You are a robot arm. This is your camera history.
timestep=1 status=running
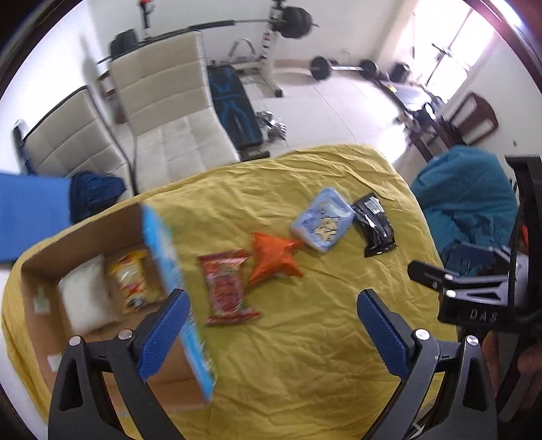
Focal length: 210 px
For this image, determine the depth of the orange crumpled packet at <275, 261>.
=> 28 centimetres.
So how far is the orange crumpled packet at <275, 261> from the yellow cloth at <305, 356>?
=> 16 centimetres.
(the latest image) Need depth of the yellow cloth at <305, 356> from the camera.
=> 28 centimetres.
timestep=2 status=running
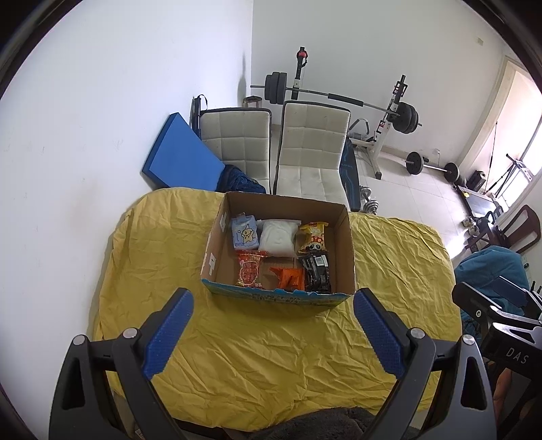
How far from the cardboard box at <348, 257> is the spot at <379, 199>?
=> 156 centimetres.
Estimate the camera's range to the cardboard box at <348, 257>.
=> 47 centimetres.
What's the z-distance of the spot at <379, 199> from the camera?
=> 175 centimetres.
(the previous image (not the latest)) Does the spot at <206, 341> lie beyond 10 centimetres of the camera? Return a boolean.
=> True
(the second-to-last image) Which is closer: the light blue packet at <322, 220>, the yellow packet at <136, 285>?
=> The yellow packet.
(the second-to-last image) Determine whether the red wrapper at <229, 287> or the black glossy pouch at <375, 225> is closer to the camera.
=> The red wrapper.
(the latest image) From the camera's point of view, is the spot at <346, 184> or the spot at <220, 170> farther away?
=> The spot at <346, 184>.
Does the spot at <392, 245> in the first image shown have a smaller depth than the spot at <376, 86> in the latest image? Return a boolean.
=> True
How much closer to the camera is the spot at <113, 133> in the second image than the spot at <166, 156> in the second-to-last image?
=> 29 centimetres.
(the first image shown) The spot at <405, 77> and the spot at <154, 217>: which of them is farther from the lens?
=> The spot at <405, 77>.
